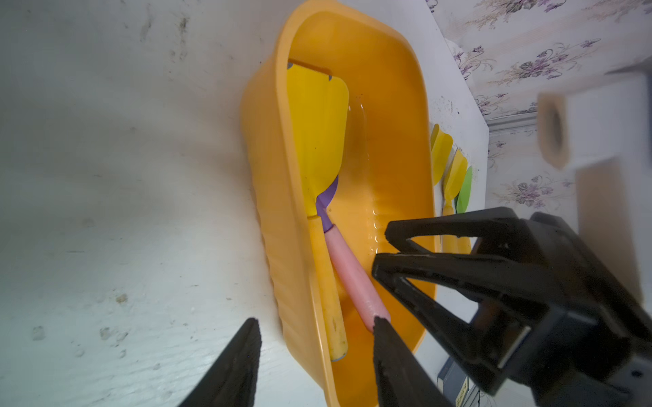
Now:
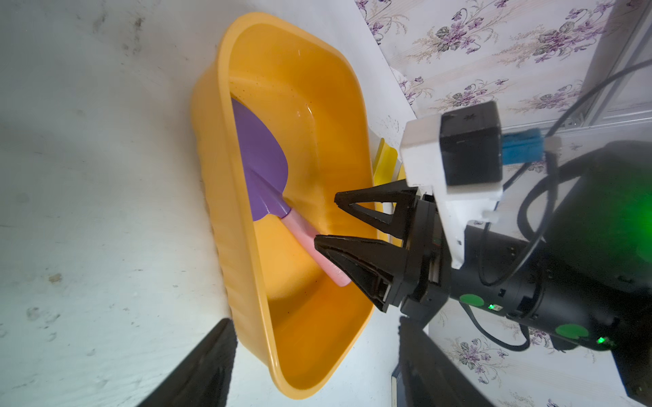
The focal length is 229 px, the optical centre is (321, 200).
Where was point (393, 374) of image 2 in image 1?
[439, 376]
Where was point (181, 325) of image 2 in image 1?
hidden
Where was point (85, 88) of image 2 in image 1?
[136, 102]
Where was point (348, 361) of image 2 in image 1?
hidden
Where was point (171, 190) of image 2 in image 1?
[222, 202]
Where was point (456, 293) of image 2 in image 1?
moved
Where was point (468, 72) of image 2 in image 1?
[544, 35]
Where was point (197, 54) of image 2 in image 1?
[243, 51]
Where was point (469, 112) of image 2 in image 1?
moved
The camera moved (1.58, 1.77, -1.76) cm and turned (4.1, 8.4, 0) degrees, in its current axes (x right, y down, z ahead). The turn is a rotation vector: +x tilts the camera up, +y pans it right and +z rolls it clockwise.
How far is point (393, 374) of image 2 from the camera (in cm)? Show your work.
Match in image 1: (439, 376)
Lens distortion: small, but non-square pixels can throw off triangulation
Depth ≈ 46.4 cm
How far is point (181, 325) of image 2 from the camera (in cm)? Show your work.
Match in image 1: hidden, so can't triangulate
Depth ≈ 15.7 cm
